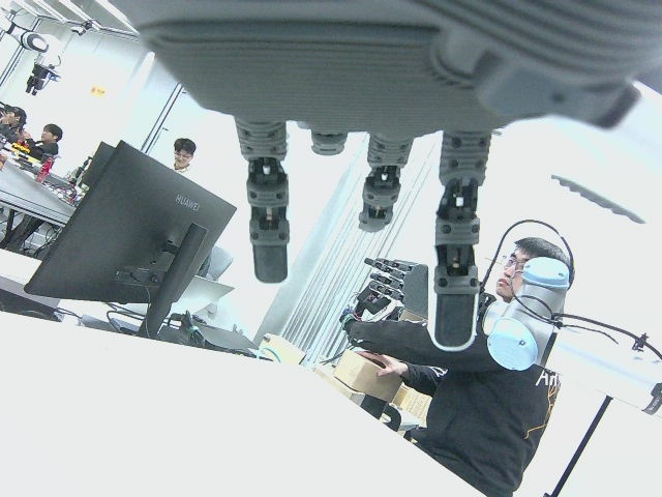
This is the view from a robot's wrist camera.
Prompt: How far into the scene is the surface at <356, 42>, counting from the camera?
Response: 2.9 inches

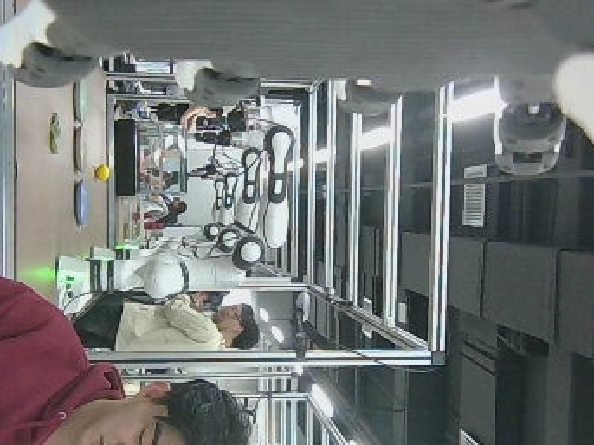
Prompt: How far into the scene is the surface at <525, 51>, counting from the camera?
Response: 6.6 inches

